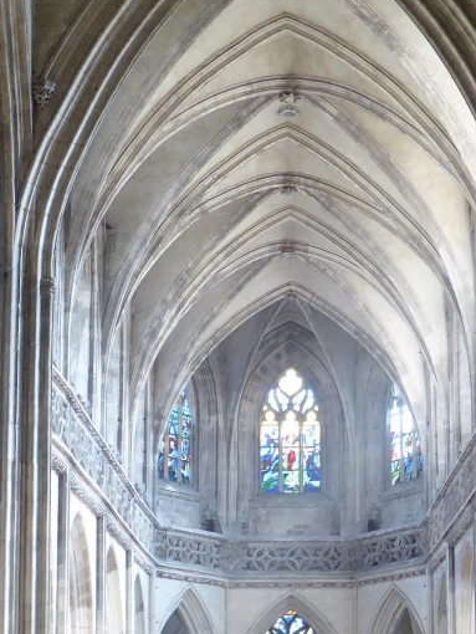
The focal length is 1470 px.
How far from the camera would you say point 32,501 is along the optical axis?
19124mm

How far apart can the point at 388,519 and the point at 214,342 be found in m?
6.77

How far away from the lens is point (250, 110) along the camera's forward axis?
26590 millimetres

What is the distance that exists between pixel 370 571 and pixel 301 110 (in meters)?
14.7

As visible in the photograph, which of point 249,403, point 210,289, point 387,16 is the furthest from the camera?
point 249,403

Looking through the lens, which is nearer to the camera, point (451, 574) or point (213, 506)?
point (451, 574)

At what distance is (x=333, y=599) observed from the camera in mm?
37962

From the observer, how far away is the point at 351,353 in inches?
1552

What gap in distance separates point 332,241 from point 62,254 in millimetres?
10126

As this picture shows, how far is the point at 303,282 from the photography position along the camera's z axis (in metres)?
35.6

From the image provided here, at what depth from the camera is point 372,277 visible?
3186cm

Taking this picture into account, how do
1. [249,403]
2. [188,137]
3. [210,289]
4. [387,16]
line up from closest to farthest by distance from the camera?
[387,16] < [188,137] < [210,289] < [249,403]

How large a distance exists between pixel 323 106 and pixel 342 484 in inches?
605

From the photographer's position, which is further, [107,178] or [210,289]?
[210,289]

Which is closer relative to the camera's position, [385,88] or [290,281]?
[385,88]

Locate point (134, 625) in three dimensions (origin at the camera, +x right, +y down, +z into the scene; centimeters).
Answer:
(-229, 685, 3253)

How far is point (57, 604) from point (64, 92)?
871 centimetres

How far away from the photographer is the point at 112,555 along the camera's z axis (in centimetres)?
2958

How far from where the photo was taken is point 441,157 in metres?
23.7

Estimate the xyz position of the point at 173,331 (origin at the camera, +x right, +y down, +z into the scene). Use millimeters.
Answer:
(-1518, 338, 34715)

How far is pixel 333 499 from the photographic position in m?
39.5

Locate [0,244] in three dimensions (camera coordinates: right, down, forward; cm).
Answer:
(-301, -92, 1883)

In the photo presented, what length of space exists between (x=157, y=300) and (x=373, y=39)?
386 inches
